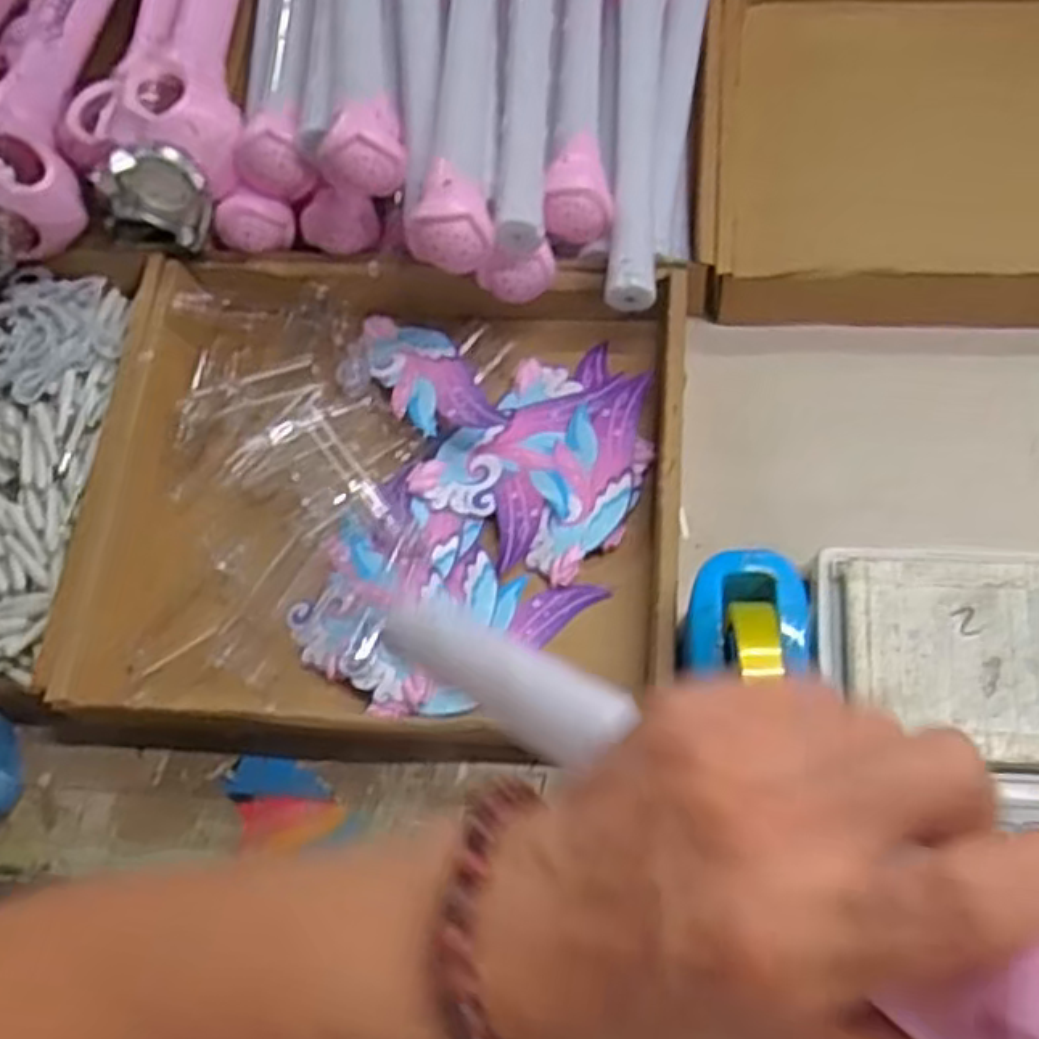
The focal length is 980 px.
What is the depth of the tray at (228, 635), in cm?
66.8
